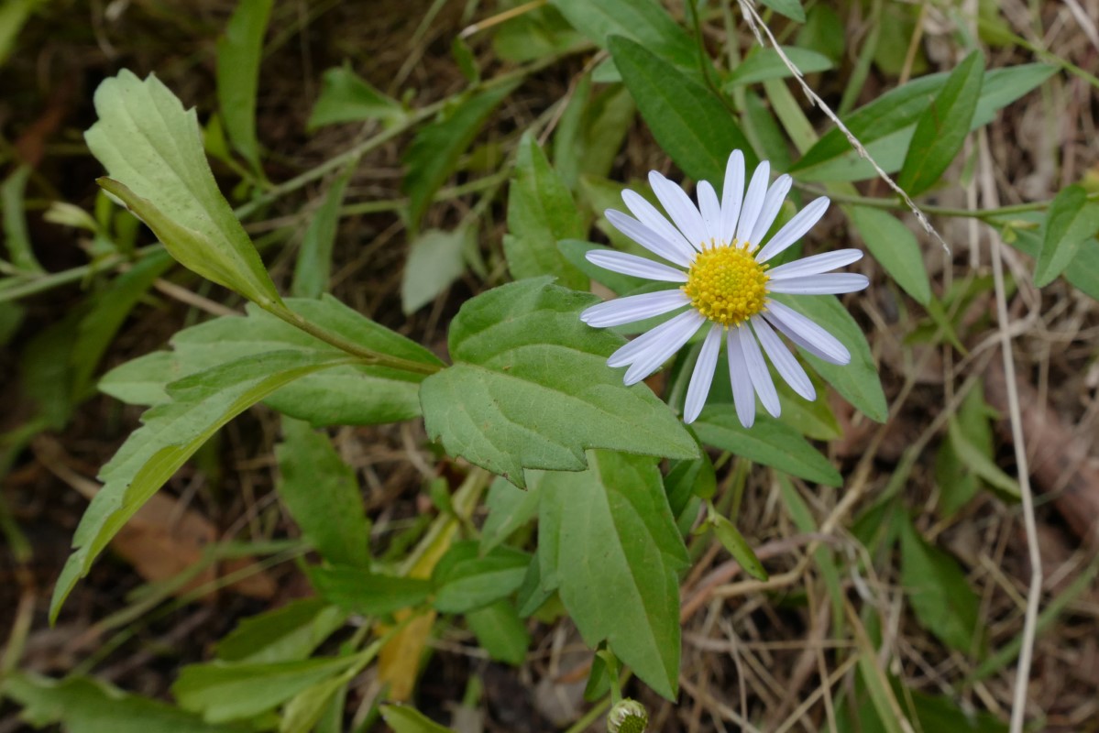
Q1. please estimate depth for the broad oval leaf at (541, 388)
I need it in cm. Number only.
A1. 14.0

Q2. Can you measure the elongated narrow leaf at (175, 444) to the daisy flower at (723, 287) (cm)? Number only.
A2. 6.5

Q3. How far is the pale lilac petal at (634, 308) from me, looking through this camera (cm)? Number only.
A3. 14.6

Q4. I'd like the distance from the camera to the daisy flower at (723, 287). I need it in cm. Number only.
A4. 14.7

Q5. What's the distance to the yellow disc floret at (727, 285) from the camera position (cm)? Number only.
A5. 14.7

